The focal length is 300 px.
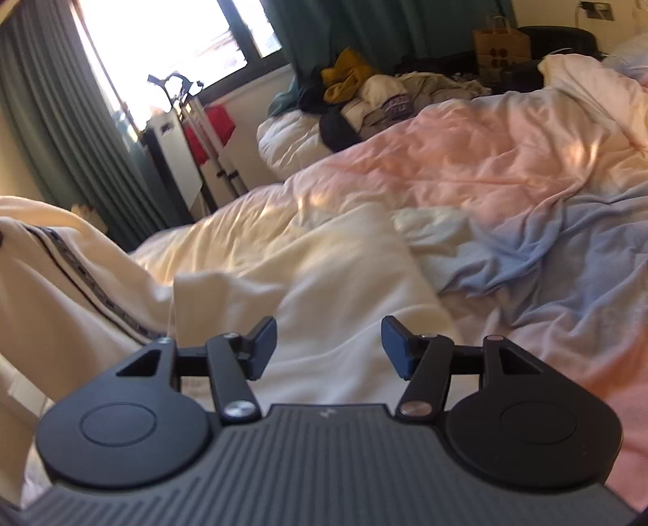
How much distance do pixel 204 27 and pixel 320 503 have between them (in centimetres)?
196.7

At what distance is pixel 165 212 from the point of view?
1.61 meters

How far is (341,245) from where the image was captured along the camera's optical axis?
30.3 cm

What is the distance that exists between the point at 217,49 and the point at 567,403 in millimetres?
1929

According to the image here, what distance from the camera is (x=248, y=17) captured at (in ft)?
4.17

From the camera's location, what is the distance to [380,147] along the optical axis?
506 mm

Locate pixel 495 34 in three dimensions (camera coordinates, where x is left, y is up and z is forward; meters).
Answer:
(-0.828, 1.094, 1.046)

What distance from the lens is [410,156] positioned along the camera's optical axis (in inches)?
18.57

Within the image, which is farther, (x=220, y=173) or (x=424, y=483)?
(x=220, y=173)

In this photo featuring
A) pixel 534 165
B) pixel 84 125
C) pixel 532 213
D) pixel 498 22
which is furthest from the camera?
pixel 84 125

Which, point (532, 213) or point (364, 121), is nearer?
point (532, 213)

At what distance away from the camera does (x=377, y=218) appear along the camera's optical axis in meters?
0.32

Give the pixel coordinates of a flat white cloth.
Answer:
(324, 291)

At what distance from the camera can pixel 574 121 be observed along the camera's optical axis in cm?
35.9

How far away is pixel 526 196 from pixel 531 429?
1.187ft

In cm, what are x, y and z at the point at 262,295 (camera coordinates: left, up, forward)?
(7.0, -4.4, 30.6)

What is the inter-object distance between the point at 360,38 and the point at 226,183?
1032 mm

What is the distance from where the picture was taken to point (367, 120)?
102.2cm
